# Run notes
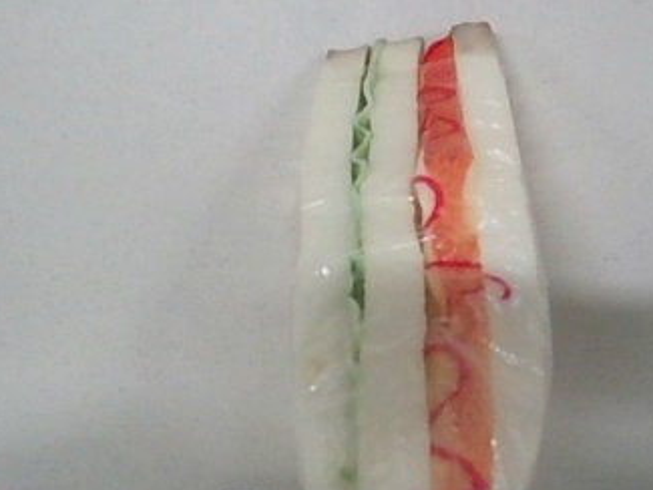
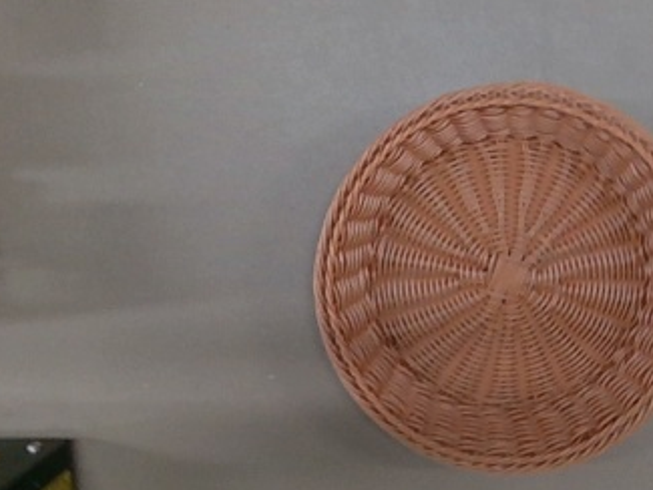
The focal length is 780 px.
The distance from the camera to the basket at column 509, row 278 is 0.604 metres.
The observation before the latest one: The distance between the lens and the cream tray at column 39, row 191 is 0.239 metres.
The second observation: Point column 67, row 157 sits 0.661 metres from the camera.
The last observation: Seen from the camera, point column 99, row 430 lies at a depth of 0.680 metres.
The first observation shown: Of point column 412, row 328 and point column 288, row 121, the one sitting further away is point column 288, row 121.
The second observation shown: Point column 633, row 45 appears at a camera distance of 0.587 metres.
